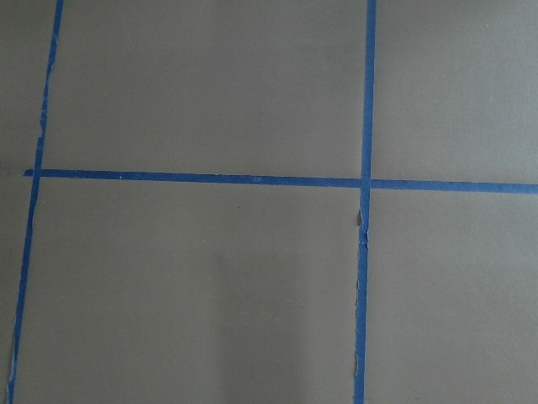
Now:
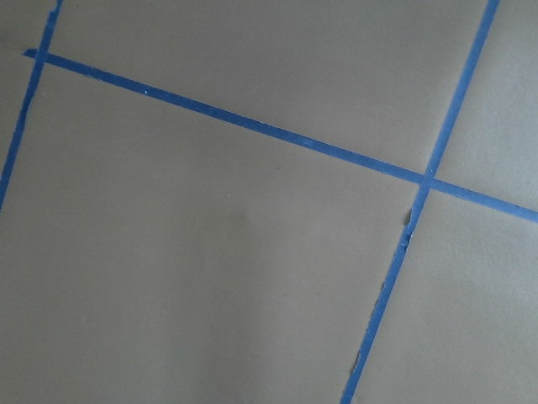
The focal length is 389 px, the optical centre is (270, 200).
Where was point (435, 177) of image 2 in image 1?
[371, 177]
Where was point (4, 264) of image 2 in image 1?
[32, 353]
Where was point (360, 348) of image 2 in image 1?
[355, 349]
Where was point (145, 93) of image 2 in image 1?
[119, 178]
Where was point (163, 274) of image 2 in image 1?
[165, 326]
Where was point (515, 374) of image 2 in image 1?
[509, 336]
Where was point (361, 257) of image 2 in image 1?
[330, 263]
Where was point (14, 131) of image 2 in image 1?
[25, 237]
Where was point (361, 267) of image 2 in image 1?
[332, 272]
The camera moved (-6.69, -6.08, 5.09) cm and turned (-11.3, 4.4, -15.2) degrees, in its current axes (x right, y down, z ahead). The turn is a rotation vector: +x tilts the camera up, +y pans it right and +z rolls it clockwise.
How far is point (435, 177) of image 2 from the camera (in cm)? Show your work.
Match in image 1: (371, 177)
Lens distortion: small
Without the rotation = (371, 177) rotated by (11.3, -4.4, 15.2) degrees = (355, 124)
Parallax in x = 355 - 435 = -80 px
Pixels from centre = 355 - 270 = 85 px
Depth = (focal length * move right - pixels from centre * move ahead) / parallax = (389 * (-6.69) - 85 * 5.09) / (-80) = (-2602.41 - 432.65) / (-80) = -3035.06 / (-80) = 37.9 cm
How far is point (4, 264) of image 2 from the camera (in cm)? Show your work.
Match in image 1: (32, 353)
Lens distortion: small
Without the rotation = (32, 353) rotated by (11.3, -4.4, 15.2) degrees = (-23, 205)
Parallax in y = 205 - 264 = -59 px
Pixels from centre = 205 - 200 = 5 px
Depth = (focal length * move down - pixels from centre * move ahead) / parallax = (389 * (-6.08) - 5 * 5.09) / (-59) = (-2365.12 - 25.45) / (-59) = -2390.57 / (-59) = 40.5 cm
